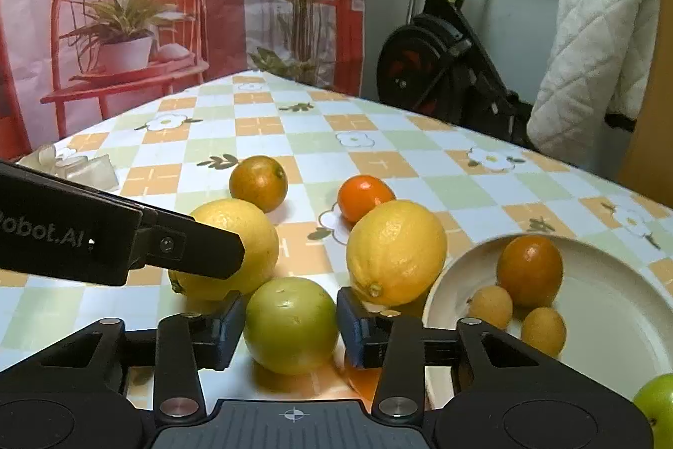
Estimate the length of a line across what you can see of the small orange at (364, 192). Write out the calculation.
True size ≈ 3.7 cm
Edges: (339, 208), (383, 182)
Size in pixels = √((383 − 339)² + (208 − 182)²) = 51 px
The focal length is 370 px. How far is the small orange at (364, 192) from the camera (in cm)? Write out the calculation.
Distance from the camera = focal length × true size ÷ size in pixels = 370 × 3.7 ÷ 51 = 26.8 cm
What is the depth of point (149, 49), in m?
0.868
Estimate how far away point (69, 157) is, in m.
0.384
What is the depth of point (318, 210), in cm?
29.3
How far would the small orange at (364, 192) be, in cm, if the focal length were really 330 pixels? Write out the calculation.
Distance from the camera = focal length × true size ÷ size in pixels = 330 × 3.7 ÷ 51 = 23.9 cm
